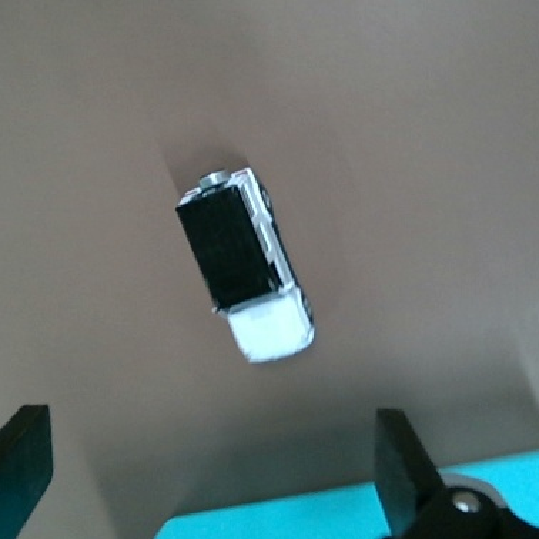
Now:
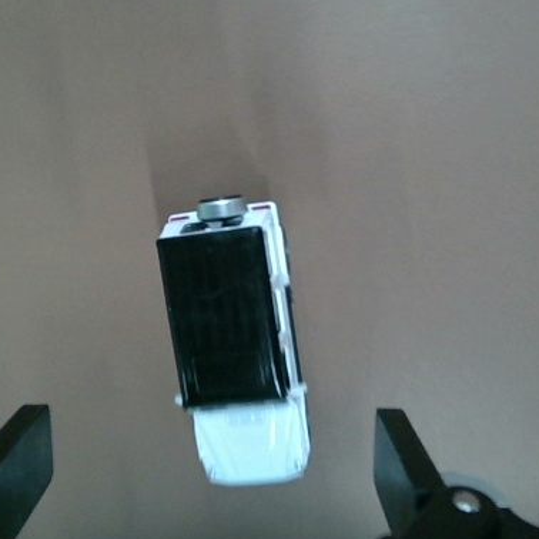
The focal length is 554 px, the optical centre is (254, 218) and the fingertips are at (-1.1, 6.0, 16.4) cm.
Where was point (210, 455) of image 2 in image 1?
[246, 344]
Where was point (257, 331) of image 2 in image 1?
[249, 251]
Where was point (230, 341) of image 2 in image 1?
[234, 260]
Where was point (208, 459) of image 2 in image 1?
[245, 347]
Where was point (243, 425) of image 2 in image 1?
[260, 317]
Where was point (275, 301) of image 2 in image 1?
[259, 231]
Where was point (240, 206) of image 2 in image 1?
[225, 175]
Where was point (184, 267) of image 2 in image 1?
[195, 221]
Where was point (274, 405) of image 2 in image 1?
[275, 298]
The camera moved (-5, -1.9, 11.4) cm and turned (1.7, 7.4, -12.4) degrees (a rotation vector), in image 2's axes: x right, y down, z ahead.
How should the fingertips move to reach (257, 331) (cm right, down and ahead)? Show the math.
In image 1: (249, 251)
Lens distortion: small
Corrected for the turn = (249, 251) rotated by (-1.7, -7.4, 12.4) degrees = (169, 258)
Disparity in x = 169 - 257 = -88 px
Pixels from centre = 169 - 254 = -85 px
Depth = (focal length × move right - pixels from centre × move ahead) / disparity = (554 × (-5) - (-85) × 11.4) / (-88) = (-2770 - (-969)) / (-88) = -1801 / (-88) = 20.5 cm
Right of the camera = (x - centre x) × depth / focal length = (257 - 254) × 20.5 / 554 = 0.1 cm
Down from the camera = (y - centre y) × depth / focal length = (331 - 218) × 20.5 / 554 = 4.2 cm
Offset = (right, down, depth) - fingertips = (0.1, 4.2, 20.5) - (-1.1, 6.0, 16.4) = (1.2, -1.8, 4.1) cm
Between the fingers? no
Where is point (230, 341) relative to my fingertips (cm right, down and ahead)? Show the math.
In image 1: (234, 260)
Lens distortion: small
Corrected for the turn = (234, 260) rotated by (-1.7, -7.4, 12.4) degrees = (151, 264)
Disparity in x = 151 - 230 = -79 px
Pixels from centre = 151 - 254 = -103 px
Depth = (focal length × move right - pixels from centre × move ahead) / disparity = (554 × (-5) - (-103) × 11.4) / (-79) = (-2770 - (-1174.2)) / (-79) = -1595.8 / (-79) = 20.2 cm
Right of the camera = (x - centre x) × depth / focal length = (230 - 254) × 20.2 / 554 = -0.9 cm
Down from the camera = (y - centre y) × depth / focal length = (341 - 218) × 20.2 / 554 = 4.5 cm
Offset = (right, down, depth) - fingertips = (-0.9, 4.5, 20.2) - (-1.1, 6.0, 16.4) = (0.2, -1.5, 3.8) cm
Between the fingers? no
